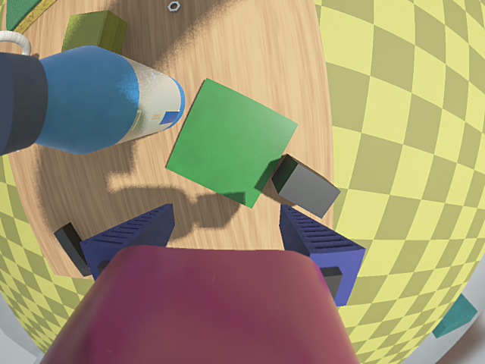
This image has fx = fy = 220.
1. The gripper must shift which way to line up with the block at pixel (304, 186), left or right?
Right!
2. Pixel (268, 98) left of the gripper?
No.
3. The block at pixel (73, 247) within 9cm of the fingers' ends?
No.
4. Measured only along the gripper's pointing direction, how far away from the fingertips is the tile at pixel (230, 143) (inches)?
1.9in along the approach axis.
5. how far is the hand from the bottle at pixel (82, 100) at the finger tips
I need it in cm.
The gap is 10.5cm.
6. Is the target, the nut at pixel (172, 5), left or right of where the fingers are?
From what I can see, left.
